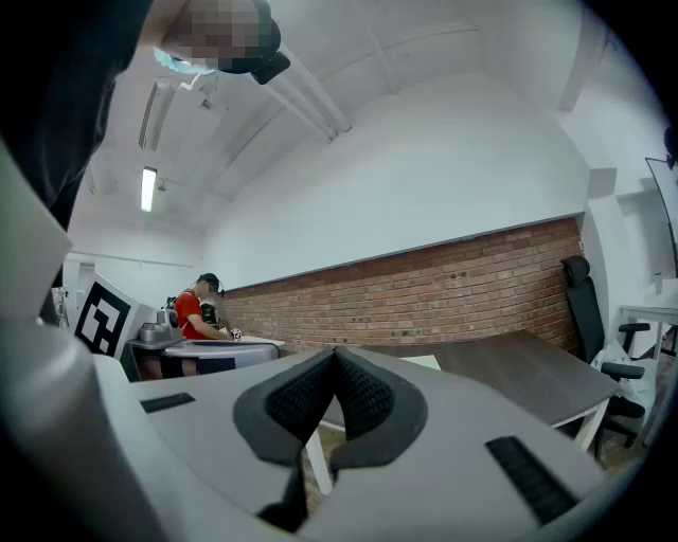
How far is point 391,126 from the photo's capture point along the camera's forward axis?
1148 mm

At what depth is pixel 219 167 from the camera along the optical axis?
1.975m

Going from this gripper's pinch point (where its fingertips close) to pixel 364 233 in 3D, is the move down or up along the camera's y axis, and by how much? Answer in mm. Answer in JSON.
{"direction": "up", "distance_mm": 304}

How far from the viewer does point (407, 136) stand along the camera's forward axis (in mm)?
1067

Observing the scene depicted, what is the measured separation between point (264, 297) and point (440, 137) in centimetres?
248.9

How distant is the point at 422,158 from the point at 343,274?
1145 millimetres

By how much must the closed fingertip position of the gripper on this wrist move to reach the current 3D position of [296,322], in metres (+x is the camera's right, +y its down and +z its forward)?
(-0.418, 0.543, 1.520)

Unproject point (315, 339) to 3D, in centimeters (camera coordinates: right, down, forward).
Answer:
(-20.4, 71.1, 147.4)

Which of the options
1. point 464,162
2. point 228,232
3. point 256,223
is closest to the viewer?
point 464,162

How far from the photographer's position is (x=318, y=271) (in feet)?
5.069

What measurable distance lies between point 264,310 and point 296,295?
62.7cm

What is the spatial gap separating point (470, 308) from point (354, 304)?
86.9 centimetres

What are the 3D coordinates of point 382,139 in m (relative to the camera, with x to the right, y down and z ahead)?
(0.421, -1.144, 1.183)

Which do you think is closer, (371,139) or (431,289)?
(431,289)

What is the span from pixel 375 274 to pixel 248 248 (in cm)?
177.4

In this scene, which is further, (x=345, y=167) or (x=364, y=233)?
(x=345, y=167)

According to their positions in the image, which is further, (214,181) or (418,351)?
(214,181)

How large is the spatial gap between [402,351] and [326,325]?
2.337 ft

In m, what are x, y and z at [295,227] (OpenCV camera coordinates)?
(-0.424, -0.409, 1.602)

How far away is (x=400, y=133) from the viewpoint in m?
1.097

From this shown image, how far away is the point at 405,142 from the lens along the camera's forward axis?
1.075m

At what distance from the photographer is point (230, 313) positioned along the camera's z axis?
247.9cm

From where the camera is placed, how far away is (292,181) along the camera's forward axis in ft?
5.697

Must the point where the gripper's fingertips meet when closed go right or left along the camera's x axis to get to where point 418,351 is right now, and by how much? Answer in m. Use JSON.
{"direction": "right", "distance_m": 0.534}

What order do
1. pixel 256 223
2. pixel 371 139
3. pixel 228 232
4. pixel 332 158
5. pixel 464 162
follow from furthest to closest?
pixel 228 232
pixel 256 223
pixel 332 158
pixel 371 139
pixel 464 162

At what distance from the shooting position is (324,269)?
4.585 feet

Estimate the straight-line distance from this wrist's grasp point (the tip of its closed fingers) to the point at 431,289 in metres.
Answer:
1.138
